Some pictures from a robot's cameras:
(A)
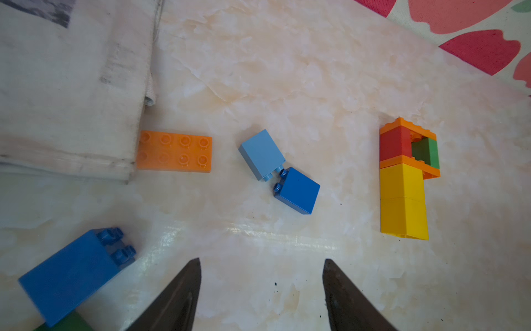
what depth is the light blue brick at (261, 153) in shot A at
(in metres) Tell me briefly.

It's 0.188 metres away.

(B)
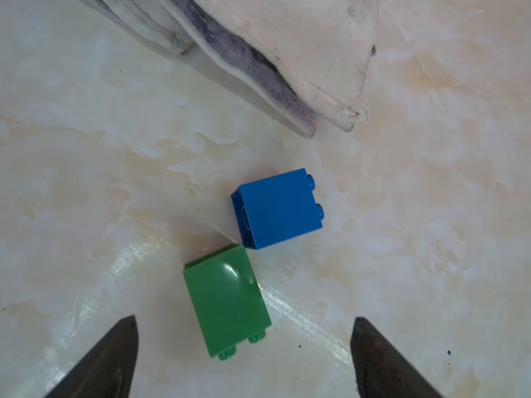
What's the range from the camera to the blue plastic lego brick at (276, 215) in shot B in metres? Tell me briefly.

0.150 metres, roughly.

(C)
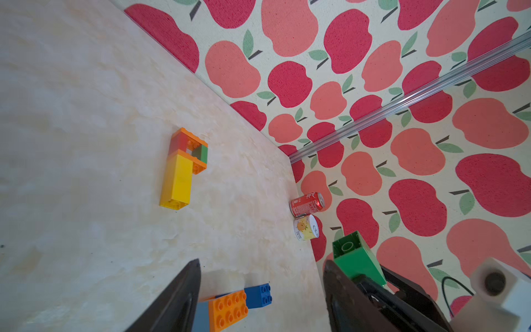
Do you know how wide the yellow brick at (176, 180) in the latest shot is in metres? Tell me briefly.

Maybe 0.043 metres.

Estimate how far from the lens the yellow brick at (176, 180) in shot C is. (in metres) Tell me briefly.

The yellow brick at (176, 180) in shot C sits about 0.293 metres away.

